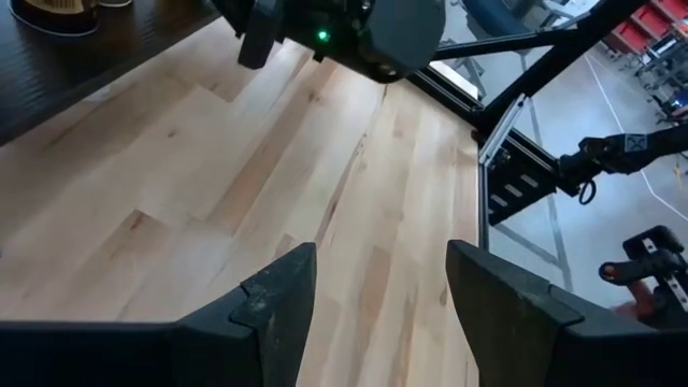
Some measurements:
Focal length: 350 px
<question>How far is it from the point at (429, 43) over to the point at (540, 127), in centimetres?</question>
<answer>322.7</answer>
<question>is the point at (540, 127) closer than 700 centimeters to the camera
(yes/no)</question>
<answer>Yes.</answer>
<question>is the camera less than 50 centimeters away from the point at (27, 143)
(yes/no)</question>
<answer>Yes.</answer>
<question>What's the camera's distance to the point at (79, 257), in centimetres?</question>
<answer>27.3</answer>
<question>Which of the point at (429, 43) and the point at (575, 300) is at the greater distance from the camera?</question>
<answer>point at (429, 43)</answer>
<question>When you look at this photo, can you tell me which of the two, the point at (330, 283) or the point at (151, 298), is positioned farther away from the camera that took it?</question>
<answer>point at (330, 283)</answer>
<question>How far apart, point to point, are the point at (27, 143) and the point at (330, 283), in centimetres?</question>
<answer>30.3</answer>
